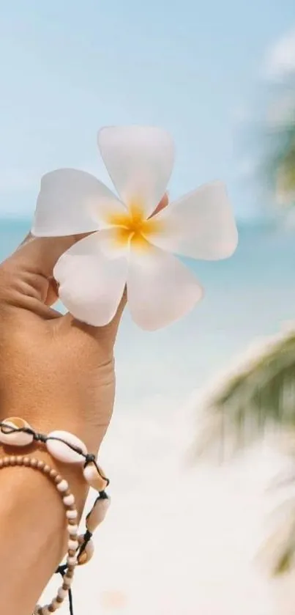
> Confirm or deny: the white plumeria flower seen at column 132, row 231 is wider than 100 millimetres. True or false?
false
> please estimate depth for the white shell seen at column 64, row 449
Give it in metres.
Somewhere near 0.450 metres.
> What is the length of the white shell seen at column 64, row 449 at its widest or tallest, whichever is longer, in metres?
0.017 metres end to end.
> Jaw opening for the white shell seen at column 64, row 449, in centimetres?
It measures about 1.2 centimetres.
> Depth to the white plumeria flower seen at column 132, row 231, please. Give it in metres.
Depth: 0.486 metres.
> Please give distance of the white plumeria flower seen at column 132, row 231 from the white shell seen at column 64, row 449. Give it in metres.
Close to 0.101 metres.
